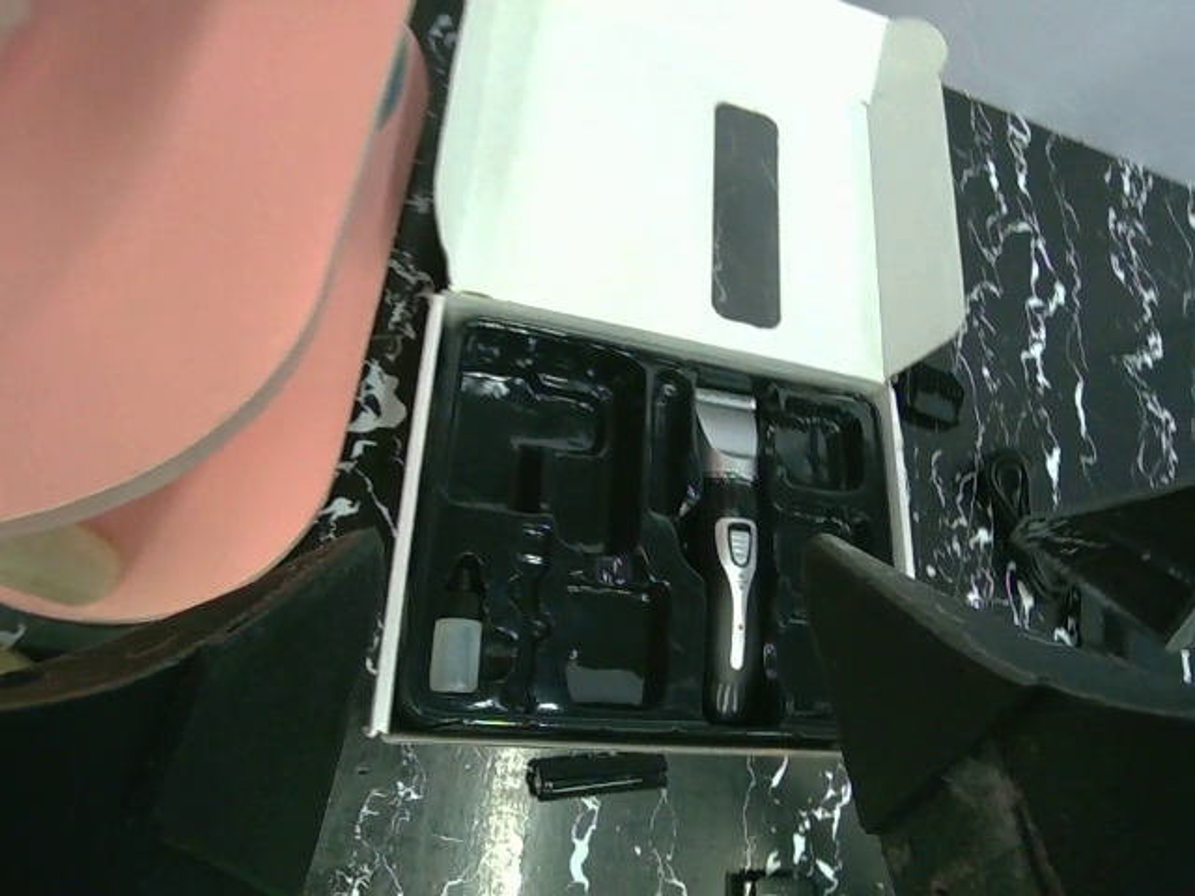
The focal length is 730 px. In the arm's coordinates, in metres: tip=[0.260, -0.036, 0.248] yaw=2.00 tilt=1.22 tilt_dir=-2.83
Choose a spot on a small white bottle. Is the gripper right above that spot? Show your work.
Small white bottle: pixel (452, 654)
Going straight down, the gripper lands at: (459, 633)
Offset right in the picture ~ -0.002 m
Offset up in the picture ~ -0.009 m
Picture right, in the arm's axes = (cos(yaw), sin(yaw)) = (cos(2.00), sin(2.00)) = (-0.416, 0.909)
Picture up, in the arm's axes = (-sin(yaw), cos(yaw)) = (-0.909, -0.416)
Move = offset right * picture right + offset up * picture up = -0.002 * (-0.416, 0.909) + (-0.009) * (-0.909, -0.416) = (0.009, 0.002) m
New position = tip + move = (0.260, -0.036) + (0.009, 0.002) = (0.269, -0.034) m
Distance to move = sqrt(0.009**2 + 0.002**2) = 0.009 m
Lined up (within 0.02 m)? 0.009 < 0.02, so yes
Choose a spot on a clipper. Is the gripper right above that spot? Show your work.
Clipper: pixel (732, 562)
Going straight down, the gripper lands at: (459, 633)
Offset right in the picture ~ 0.137 m
Offset up in the picture ~ 0.042 m
Picture right, in the arm's axes = (cos(yaw), sin(yaw)) = (cos(2.00), sin(2.00)) = (-0.416, 0.909)
Picture up, in the arm's axes = (-sin(yaw), cos(yaw)) = (-0.909, -0.416)
Move = offset right * picture right + offset up * picture up = 0.137 * (-0.416, 0.909) + 0.042 * (-0.909, -0.416) = (-0.095, 0.107) m
New position = tip + move = (0.260, -0.036) + (-0.095, 0.107) = (0.165, 0.071) m
Distance to move = sqrt((-0.095)**2 + 0.107**2) = 0.143 m
Lined up (within 0.02 m)? 0.143 >= 0.02, so no
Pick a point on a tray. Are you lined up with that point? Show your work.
Tray: pixel (562, 469)
Going straight down, the gripper lands at: (459, 633)
Offset right in the picture ~ 0.055 m
Offset up in the picture ~ 0.094 m
Picture right, in the arm's axes = (cos(yaw), sin(yaw)) = (cos(2.00), sin(2.00)) = (-0.416, 0.909)
Picture up, in the arm's axes = (-sin(yaw), cos(yaw)) = (-0.909, -0.416)
Move = offset right * picture right + offset up * picture up = 0.055 * (-0.416, 0.909) + 0.094 * (-0.909, -0.416) = (-0.108, 0.011) m
New position = tip + move = (0.260, -0.036) + (-0.108, 0.011) = (0.152, -0.025) m
Distance to move = sqrt((-0.108)**2 + 0.011**2) = 0.109 m
Lined up (within 0.02 m)? 0.109 >= 0.02, so no
